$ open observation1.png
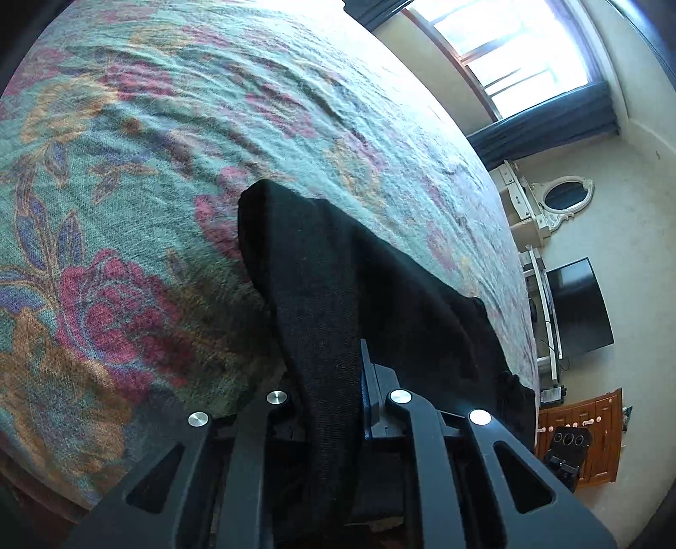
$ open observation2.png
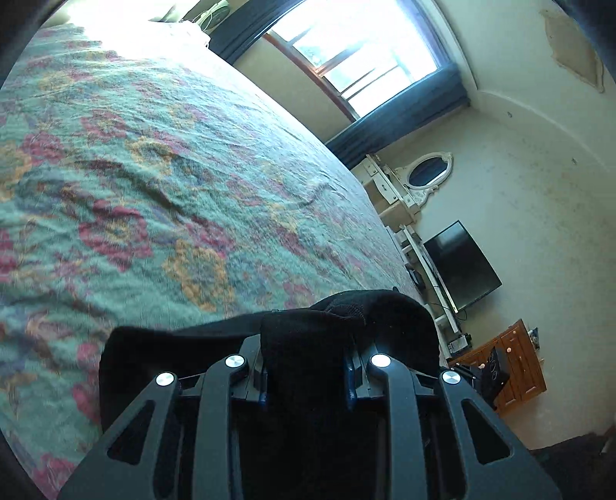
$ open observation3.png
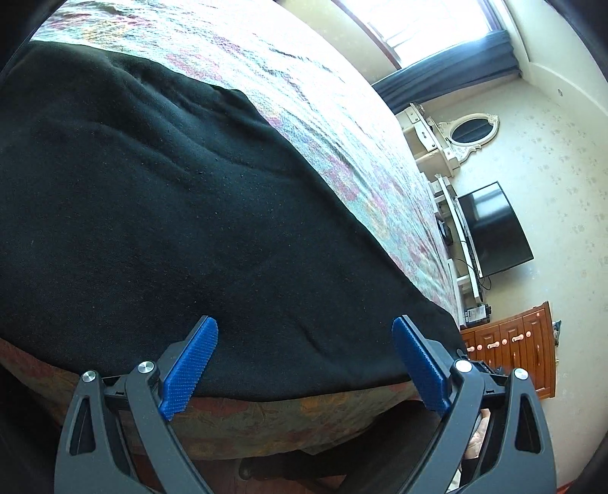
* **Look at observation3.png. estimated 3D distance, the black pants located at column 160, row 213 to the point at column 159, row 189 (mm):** 17
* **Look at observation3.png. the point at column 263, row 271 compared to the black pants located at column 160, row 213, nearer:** black pants located at column 160, row 213
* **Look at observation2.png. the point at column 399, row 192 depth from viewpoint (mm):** 2761
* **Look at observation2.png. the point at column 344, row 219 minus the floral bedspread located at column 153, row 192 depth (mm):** 536
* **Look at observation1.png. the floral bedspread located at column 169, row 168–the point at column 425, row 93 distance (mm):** 1229
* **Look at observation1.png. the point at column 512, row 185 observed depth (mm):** 2264
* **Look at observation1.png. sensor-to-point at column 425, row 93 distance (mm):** 899
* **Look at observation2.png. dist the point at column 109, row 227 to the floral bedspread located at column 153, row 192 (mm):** 81
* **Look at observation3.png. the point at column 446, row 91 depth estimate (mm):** 2114
